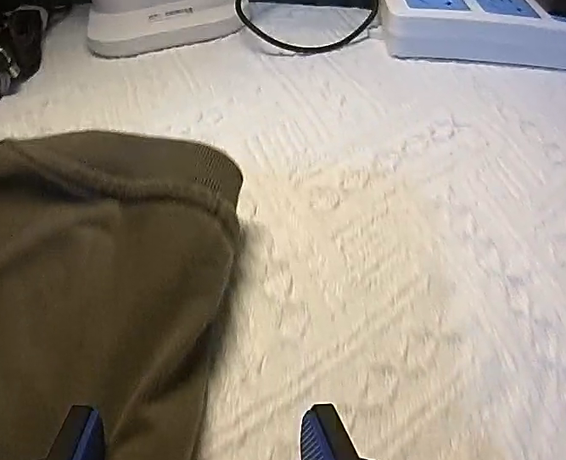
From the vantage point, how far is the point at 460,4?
25.3cm

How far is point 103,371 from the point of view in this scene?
0.397 ft

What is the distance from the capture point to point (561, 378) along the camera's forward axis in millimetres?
133

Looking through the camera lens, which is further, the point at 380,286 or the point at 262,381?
the point at 380,286

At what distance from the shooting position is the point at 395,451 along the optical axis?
0.406ft

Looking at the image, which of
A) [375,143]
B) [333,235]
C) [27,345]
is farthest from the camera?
[375,143]

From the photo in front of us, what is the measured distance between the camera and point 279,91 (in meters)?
0.244

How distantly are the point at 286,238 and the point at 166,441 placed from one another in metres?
0.083

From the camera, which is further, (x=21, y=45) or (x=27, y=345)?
(x=21, y=45)

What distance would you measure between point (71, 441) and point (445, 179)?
6.19 inches

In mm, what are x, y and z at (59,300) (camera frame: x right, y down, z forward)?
(-62, 19, 137)

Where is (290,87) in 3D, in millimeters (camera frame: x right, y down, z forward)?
(5, -68, 246)

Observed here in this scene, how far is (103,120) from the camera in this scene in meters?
0.239

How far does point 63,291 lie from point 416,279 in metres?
0.107

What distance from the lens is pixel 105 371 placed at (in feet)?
0.397

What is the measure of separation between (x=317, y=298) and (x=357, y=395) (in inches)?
1.36

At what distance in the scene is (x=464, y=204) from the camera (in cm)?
18.4

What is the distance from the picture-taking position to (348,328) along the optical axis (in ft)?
0.495

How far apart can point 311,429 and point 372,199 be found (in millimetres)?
97

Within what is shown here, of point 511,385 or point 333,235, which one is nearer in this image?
point 511,385

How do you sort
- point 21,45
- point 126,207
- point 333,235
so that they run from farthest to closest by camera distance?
point 21,45 → point 333,235 → point 126,207

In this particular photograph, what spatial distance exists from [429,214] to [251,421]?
0.096m

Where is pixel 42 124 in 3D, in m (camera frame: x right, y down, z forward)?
(-0.118, -0.055, 0.241)
